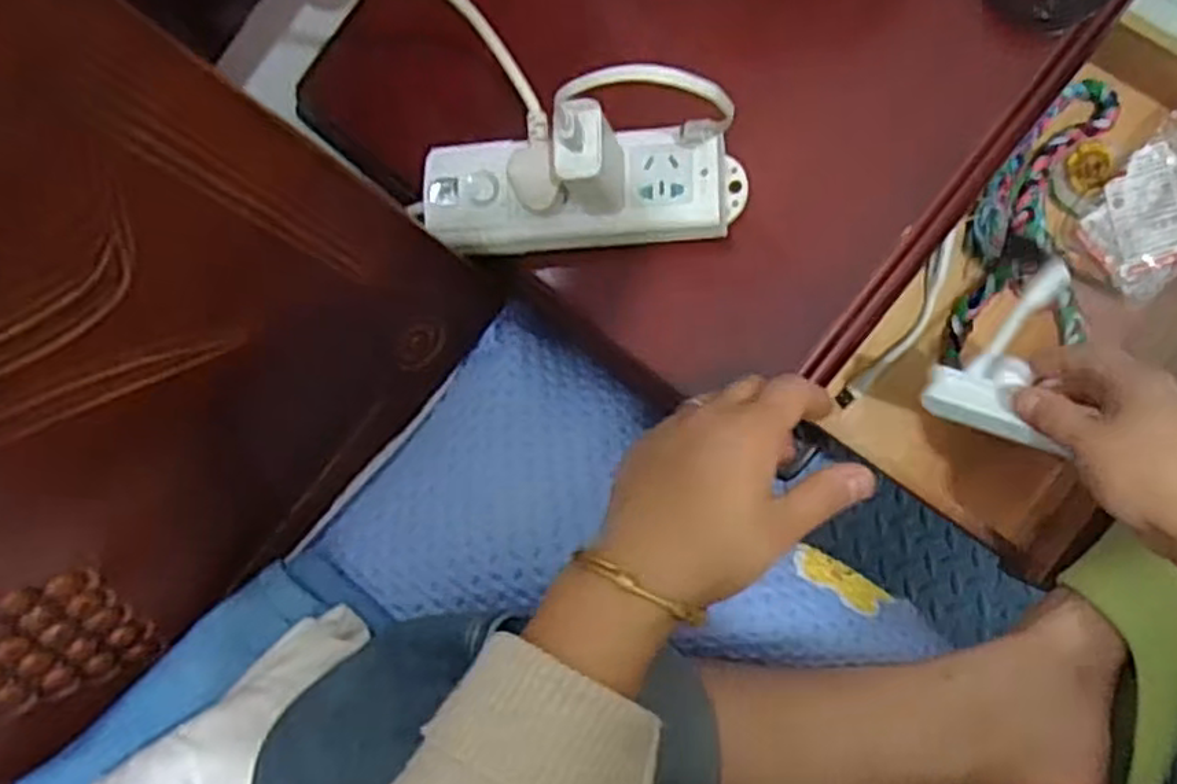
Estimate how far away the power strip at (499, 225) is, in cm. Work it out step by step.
Edge pixels: (423, 205), (746, 179)
Real size ~ 18.3 cm
Size in the image = sqrt((746 - 423)**2 + (205 - 179)**2) = 324 px
Focal length ~ 870 px
Distance from the camera = focal length * real size / size in the image = 870 * 18.3 / 324 = 49.1 cm
